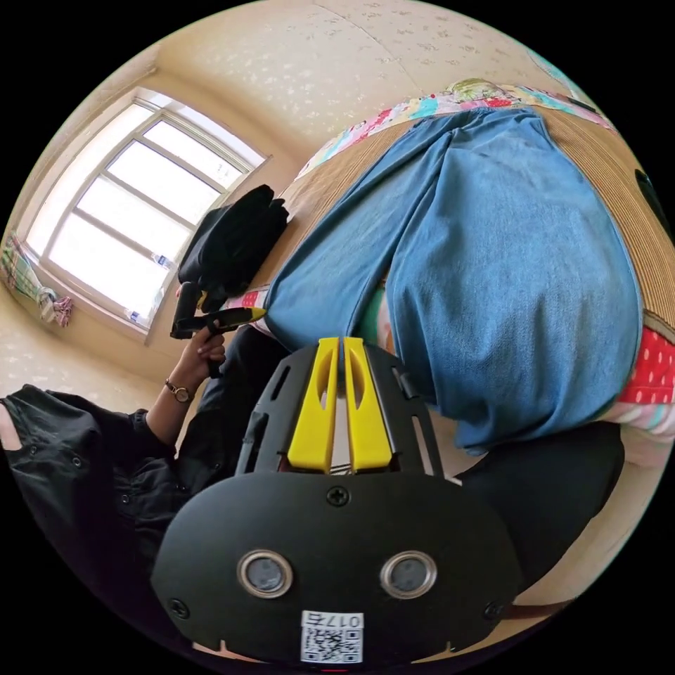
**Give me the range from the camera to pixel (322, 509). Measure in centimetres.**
4.1 centimetres

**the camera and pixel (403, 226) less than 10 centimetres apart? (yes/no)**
no

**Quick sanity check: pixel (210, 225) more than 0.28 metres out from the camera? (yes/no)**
yes

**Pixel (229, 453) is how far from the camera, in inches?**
12.6 inches

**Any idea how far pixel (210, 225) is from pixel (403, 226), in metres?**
0.753 metres

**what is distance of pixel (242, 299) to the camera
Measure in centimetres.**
59.1 centimetres

